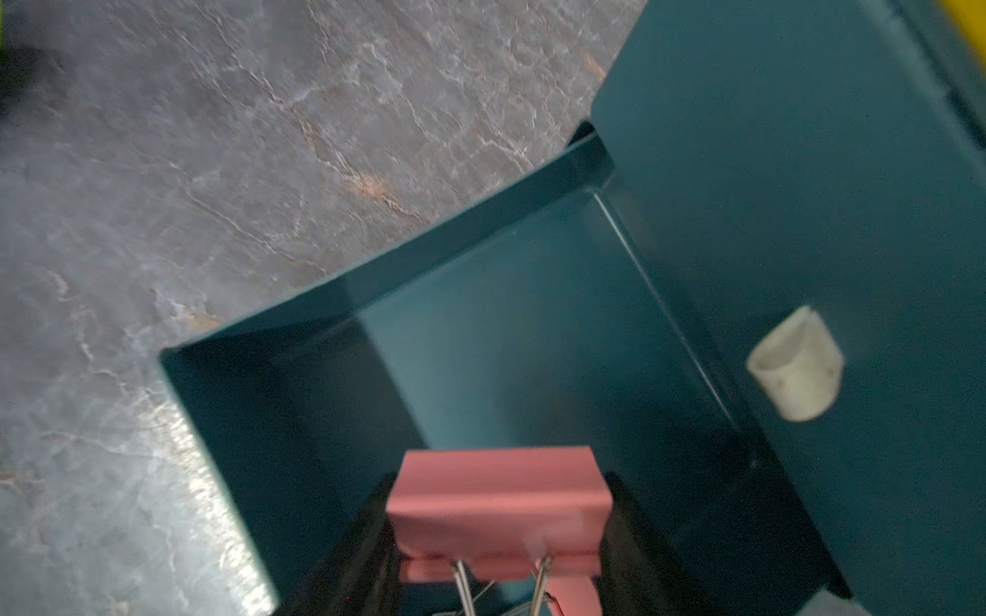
* **the pink binder clip near <499, 506> depth estimate:** 7 cm
